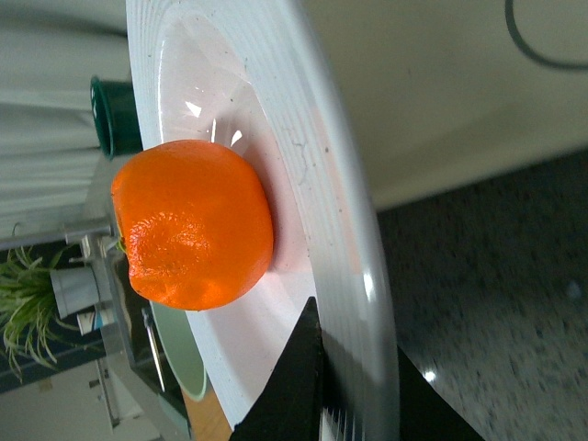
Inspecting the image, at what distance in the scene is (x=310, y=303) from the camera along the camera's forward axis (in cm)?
9.7

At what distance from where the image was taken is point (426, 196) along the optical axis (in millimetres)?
152

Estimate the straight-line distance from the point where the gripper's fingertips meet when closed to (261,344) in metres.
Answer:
0.093

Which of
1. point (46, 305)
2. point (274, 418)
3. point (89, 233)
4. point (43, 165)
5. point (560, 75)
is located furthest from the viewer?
point (46, 305)

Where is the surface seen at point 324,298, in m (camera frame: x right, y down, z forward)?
(0.006, 0.015, 0.073)

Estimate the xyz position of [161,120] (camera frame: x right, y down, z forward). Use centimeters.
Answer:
(-7.3, -5.7, 19.9)

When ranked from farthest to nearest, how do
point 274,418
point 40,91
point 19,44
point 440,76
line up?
point 40,91 > point 19,44 > point 440,76 > point 274,418

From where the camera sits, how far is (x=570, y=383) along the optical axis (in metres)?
0.122

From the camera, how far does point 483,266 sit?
140mm

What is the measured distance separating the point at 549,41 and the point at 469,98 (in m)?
0.026

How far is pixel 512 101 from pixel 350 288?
0.094 metres

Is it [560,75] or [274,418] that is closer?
[274,418]

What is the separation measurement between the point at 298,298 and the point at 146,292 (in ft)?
0.203

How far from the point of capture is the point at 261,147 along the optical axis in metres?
0.149

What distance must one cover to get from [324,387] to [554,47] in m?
0.111

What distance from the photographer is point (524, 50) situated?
0.358ft

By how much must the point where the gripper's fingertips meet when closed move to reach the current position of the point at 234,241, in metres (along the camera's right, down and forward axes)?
(-0.030, -0.017, 0.033)

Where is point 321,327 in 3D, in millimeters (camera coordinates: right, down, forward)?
(6, 23, 83)

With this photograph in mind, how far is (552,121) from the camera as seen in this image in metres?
0.107

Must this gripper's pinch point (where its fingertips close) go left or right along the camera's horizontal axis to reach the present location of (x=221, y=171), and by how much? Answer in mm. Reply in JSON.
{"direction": "left", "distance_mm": 35}

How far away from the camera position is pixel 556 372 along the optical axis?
12.5cm

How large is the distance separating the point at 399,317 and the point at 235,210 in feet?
0.332

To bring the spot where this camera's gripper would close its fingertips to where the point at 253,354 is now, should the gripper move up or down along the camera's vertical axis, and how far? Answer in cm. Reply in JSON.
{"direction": "down", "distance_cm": 4.3}

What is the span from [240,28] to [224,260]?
82 millimetres

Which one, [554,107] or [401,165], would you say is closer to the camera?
[554,107]

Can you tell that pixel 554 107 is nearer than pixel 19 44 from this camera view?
Yes

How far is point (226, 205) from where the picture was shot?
13.3cm
